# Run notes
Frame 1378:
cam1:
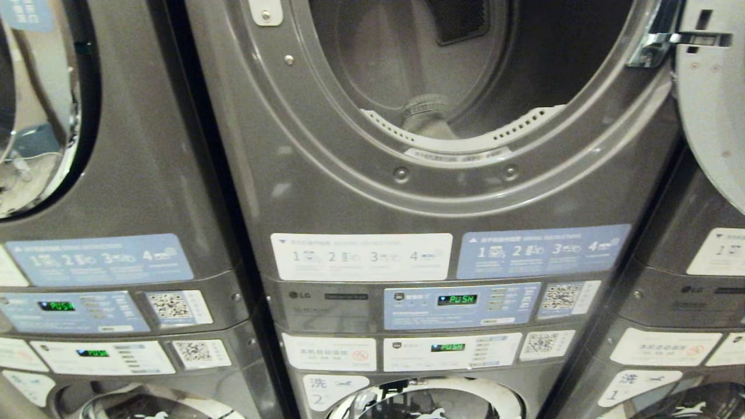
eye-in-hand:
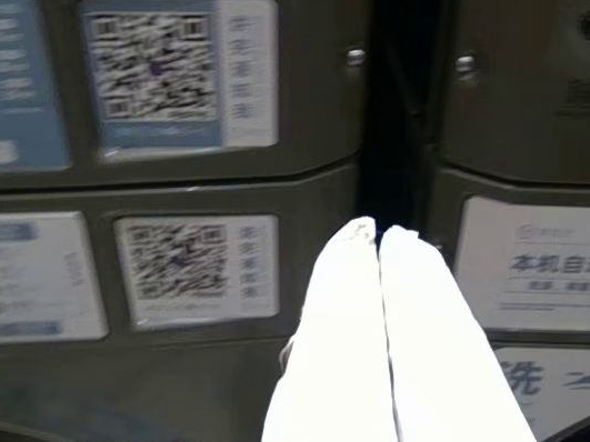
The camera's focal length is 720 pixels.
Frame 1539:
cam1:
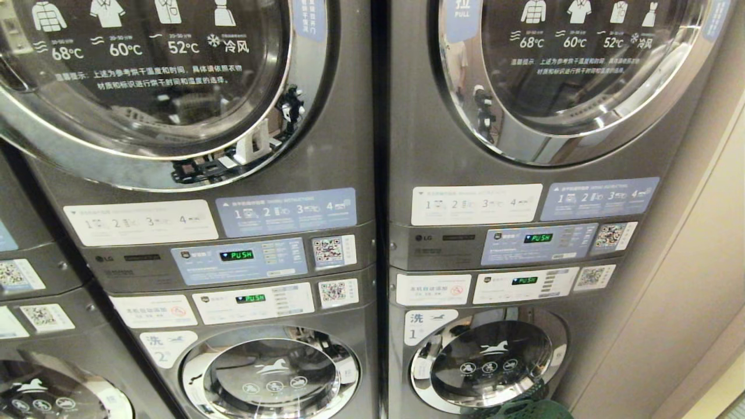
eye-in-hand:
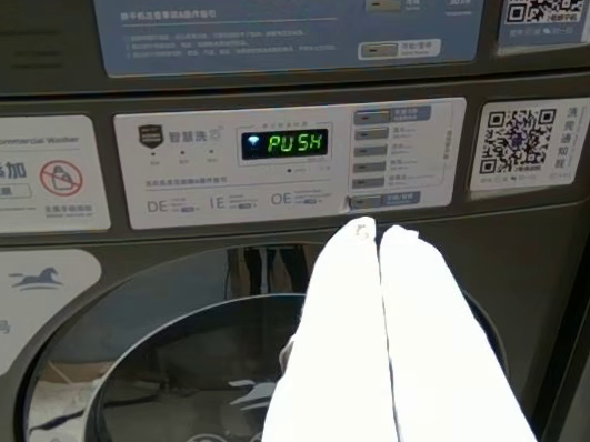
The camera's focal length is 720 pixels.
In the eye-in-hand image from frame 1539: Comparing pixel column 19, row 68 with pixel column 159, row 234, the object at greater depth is pixel column 159, row 234.
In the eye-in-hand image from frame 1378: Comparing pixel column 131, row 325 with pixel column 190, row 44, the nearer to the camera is pixel column 190, row 44.
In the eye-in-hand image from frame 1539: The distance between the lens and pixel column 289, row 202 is 24.7 inches.
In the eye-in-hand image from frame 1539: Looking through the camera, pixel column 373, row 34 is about 21.9 inches away.
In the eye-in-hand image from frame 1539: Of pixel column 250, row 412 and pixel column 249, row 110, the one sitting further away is pixel column 250, row 412.
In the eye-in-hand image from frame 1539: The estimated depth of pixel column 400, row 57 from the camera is 22.4 inches.
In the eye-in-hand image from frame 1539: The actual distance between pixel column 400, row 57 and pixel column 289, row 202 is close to 5.9 inches.
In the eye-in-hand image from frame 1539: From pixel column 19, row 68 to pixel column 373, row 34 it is 10.1 inches.
